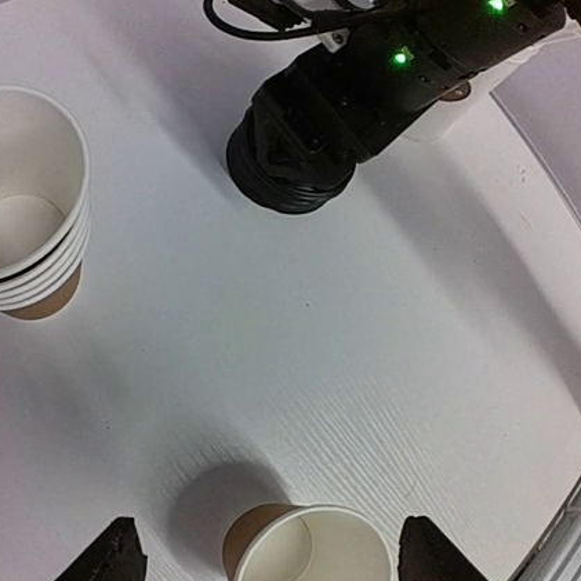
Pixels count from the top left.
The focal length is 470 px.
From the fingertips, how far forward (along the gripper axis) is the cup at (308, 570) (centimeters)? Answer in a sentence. Along the gripper's pointing direction, the cup at (308, 570) lies ahead of the fingertips by 11.9 centimetres.
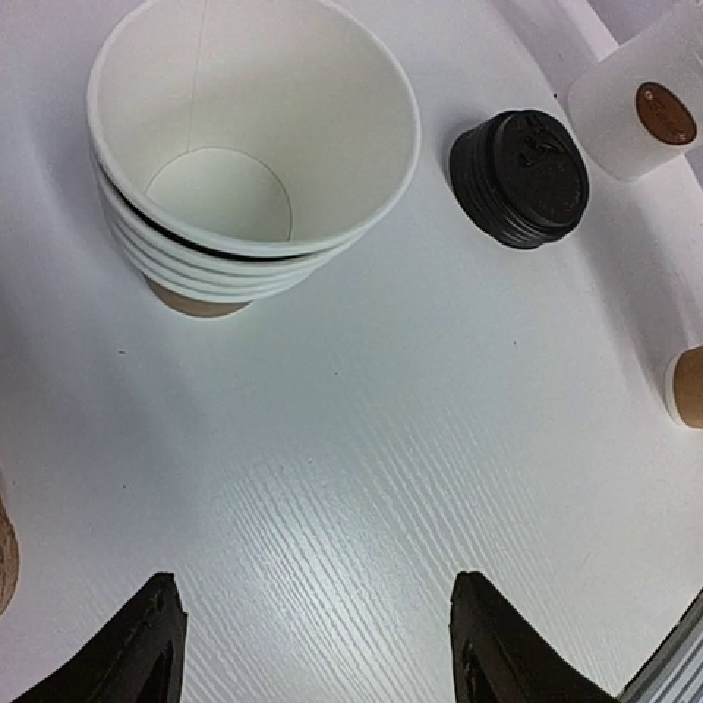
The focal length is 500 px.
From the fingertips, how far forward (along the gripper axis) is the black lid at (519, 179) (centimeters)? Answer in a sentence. Along the gripper's pointing direction, the black lid at (519, 179) lies ahead of the fingertips by 22.8 centimetres.
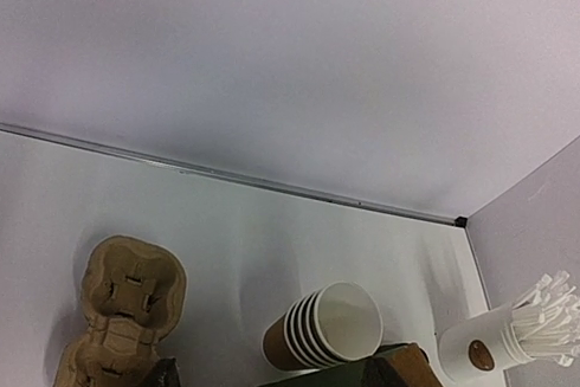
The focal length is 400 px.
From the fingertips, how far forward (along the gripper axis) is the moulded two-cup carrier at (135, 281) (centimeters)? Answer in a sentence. Along the gripper's pointing direction, the moulded two-cup carrier at (135, 281) lies ahead of the fingertips by 26.8 centimetres.
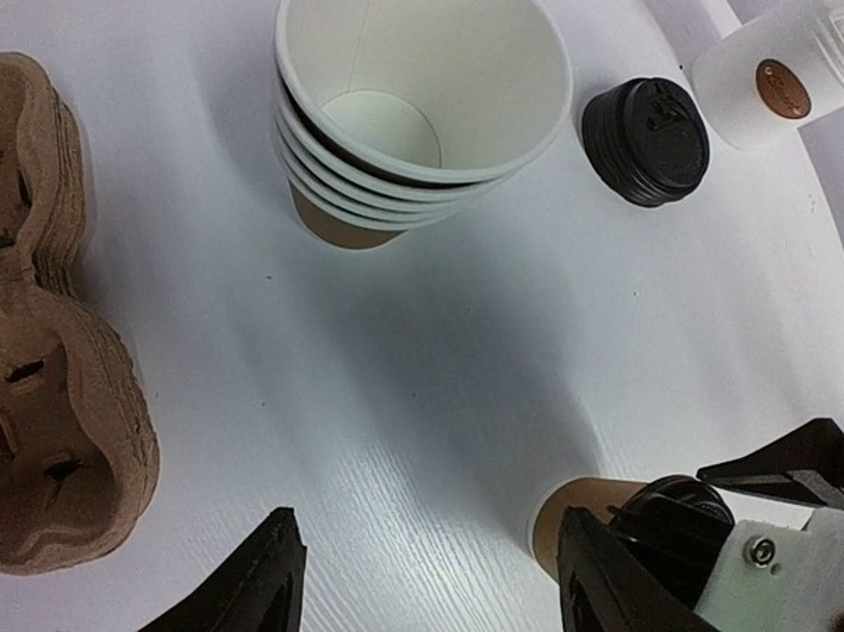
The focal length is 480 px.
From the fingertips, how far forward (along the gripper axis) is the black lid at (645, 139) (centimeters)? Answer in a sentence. Along the gripper's pointing direction, the black lid at (645, 139) lies ahead of the fingertips by 23.1 centimetres.
